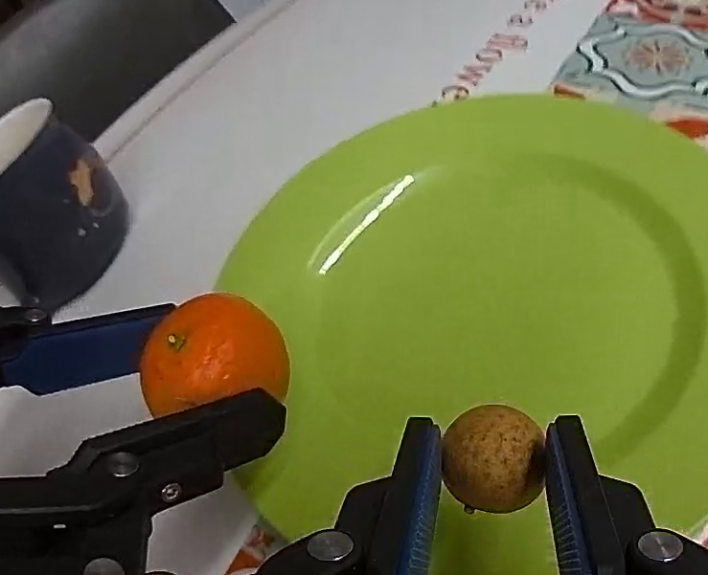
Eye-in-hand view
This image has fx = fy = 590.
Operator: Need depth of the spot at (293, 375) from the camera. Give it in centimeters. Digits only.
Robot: 21.5
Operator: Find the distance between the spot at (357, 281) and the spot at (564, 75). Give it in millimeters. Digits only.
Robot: 170
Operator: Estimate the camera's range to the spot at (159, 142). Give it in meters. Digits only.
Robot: 0.376
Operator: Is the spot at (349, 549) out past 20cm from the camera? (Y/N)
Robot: N
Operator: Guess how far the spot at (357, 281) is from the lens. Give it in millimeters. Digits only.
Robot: 238
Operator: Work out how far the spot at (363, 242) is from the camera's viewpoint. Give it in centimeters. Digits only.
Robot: 25.0
